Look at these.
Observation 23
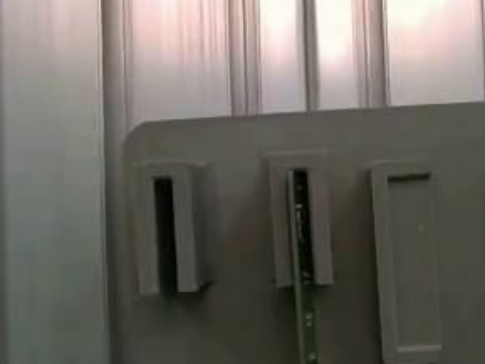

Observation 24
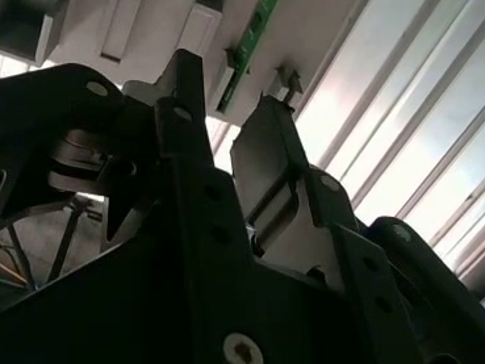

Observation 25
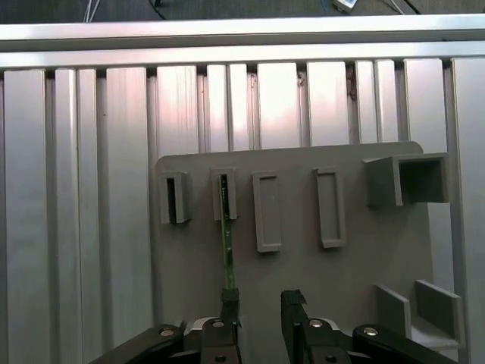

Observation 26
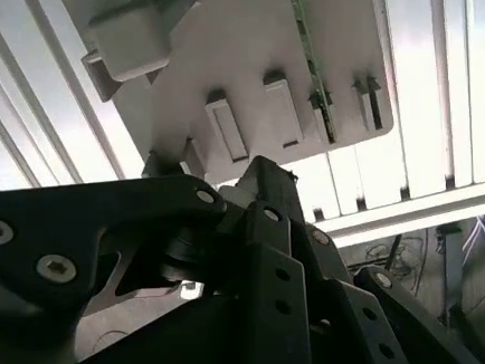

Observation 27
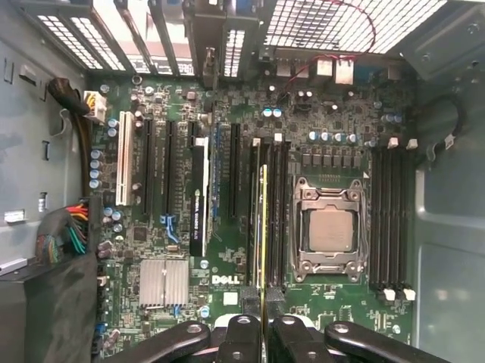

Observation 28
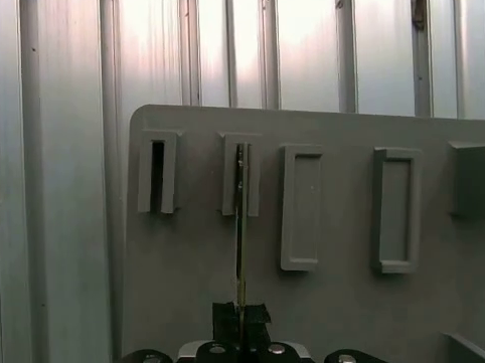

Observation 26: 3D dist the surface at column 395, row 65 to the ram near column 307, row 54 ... 7.2 centimeters
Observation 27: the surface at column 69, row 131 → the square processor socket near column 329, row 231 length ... 25.1 centimeters
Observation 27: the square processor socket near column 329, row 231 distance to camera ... 29.1 centimeters
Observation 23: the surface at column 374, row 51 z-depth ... 20.7 centimeters
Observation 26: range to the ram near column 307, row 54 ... 32.7 centimeters
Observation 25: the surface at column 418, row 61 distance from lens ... 24.0 centimeters
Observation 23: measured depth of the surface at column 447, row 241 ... 19.1 centimeters
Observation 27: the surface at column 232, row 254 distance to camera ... 29.1 centimeters
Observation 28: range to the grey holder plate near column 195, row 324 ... 19.3 centimeters
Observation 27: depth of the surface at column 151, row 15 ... 18.7 centimeters
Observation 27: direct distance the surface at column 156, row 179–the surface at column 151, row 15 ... 14.3 centimeters
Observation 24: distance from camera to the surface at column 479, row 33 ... 33.1 centimeters
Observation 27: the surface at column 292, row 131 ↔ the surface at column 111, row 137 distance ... 17.4 centimeters
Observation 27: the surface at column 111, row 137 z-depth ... 28.1 centimeters
